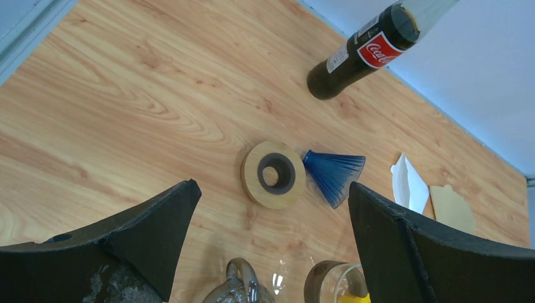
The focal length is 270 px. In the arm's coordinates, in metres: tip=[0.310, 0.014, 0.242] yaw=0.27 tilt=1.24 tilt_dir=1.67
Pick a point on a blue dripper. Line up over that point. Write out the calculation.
Blue dripper: pixel (332, 173)
Going straight down, the gripper lands at: (190, 216)
Offset right in the image ≈ 0.203 m
Offset up in the image ≈ 0.071 m
Image right, in the arm's axes = (cos(yaw), sin(yaw)) = (cos(0.27), sin(0.27)) = (0.964, 0.267)
Image up, in the arm's axes = (-sin(yaw), cos(yaw)) = (-0.267, 0.964)
Move = offset right × image right + offset up × image up = 0.203 × (0.964, 0.267) + 0.071 × (-0.267, 0.964) = (0.177, 0.123) m
Goal = tip + move = (0.310, 0.014) + (0.177, 0.123) = (0.487, 0.137) m
Distance to move = √(0.177² + 0.123²) = 0.216 m
Lined up before moving (within 0.02 m)? 0.216 ≥ 0.02, so no
